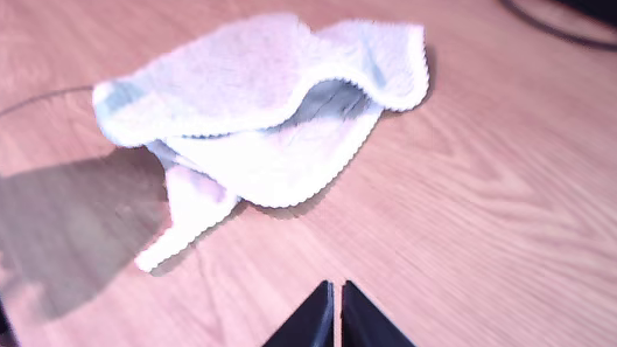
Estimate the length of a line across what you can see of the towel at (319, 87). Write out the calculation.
Actual size ≈ 20.8 cm
Edge pixels: (160, 159), (424, 41)
Apparent size = √((424 − 160)² + (159 − 41)²) = 289 px
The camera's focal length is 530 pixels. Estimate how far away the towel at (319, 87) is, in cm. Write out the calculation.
Depth = focal length × actual size / apparent size = 530 × 20.8 / 289 = 38.1 cm
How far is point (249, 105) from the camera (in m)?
0.377
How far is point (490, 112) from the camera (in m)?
0.359
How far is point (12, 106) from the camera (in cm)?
46.5
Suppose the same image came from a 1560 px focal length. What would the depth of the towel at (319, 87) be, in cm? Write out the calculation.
Depth = focal length × actual size / apparent size = 1560 × 20.8 / 289 = 112.3 cm
